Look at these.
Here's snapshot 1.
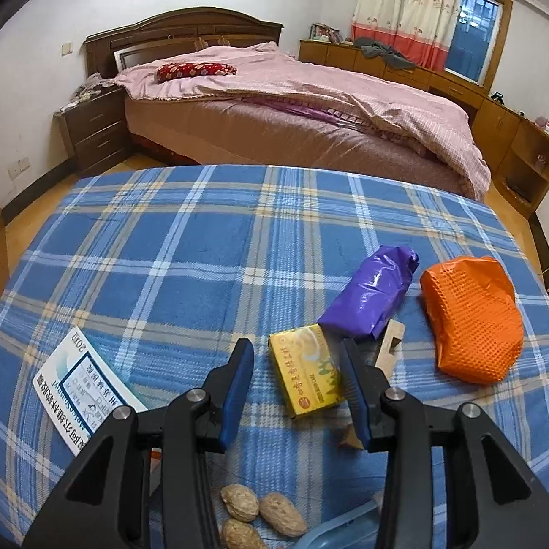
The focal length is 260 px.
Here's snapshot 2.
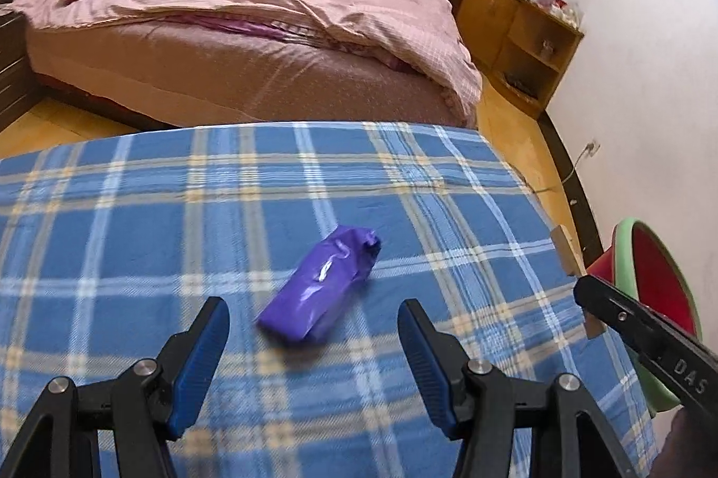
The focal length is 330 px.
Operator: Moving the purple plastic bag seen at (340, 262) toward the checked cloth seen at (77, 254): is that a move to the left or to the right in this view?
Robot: left
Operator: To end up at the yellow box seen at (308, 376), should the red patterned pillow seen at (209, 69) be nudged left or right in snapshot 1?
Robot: right
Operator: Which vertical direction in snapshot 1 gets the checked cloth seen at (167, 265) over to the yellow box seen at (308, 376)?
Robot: down
